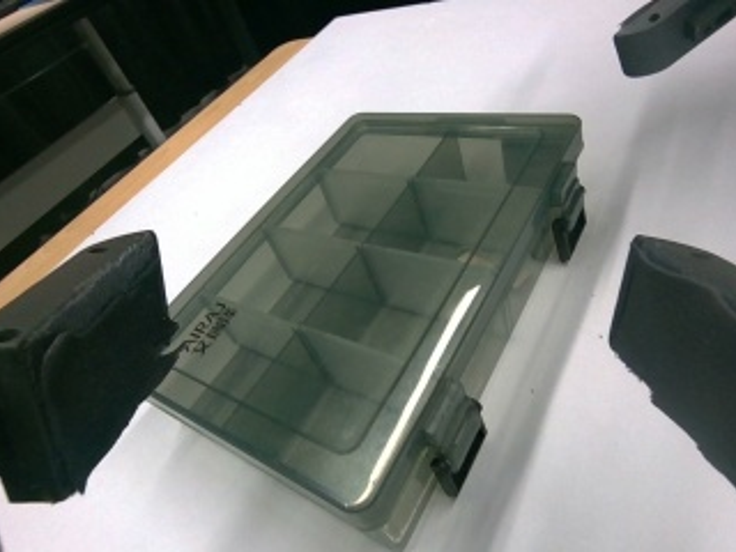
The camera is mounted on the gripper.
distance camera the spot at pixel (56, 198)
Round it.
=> I'd say 163 centimetres.
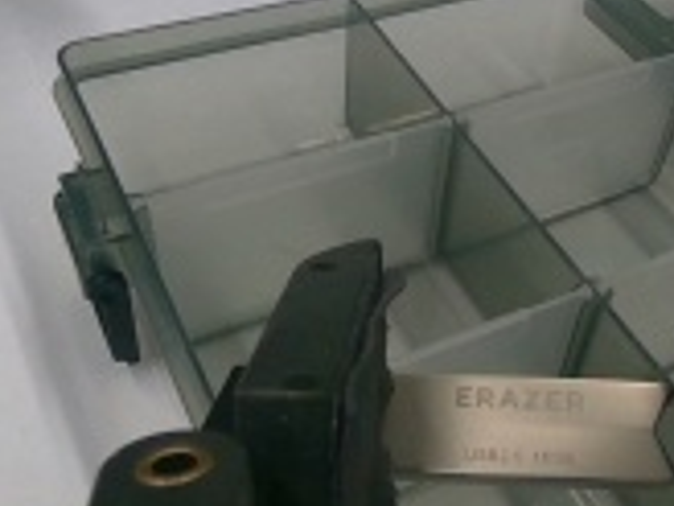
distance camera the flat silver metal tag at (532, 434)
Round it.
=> I'd say 9 centimetres.
